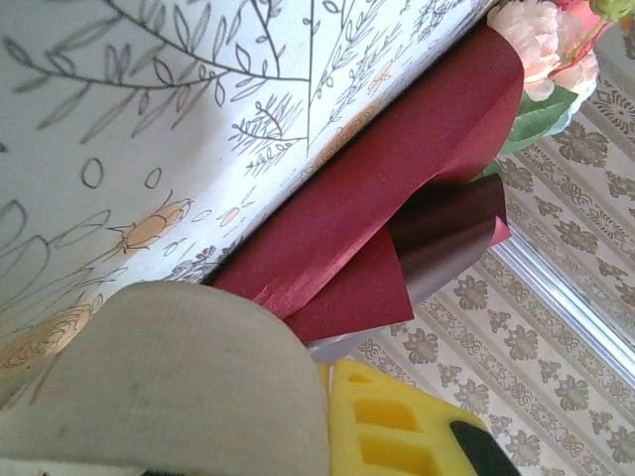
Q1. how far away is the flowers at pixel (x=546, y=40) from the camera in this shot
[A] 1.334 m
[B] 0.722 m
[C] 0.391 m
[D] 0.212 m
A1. [D]

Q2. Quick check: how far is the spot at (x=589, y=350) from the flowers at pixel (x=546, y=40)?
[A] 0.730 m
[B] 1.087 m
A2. [A]

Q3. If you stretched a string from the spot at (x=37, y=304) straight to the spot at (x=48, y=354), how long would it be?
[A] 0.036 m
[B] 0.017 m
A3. [A]

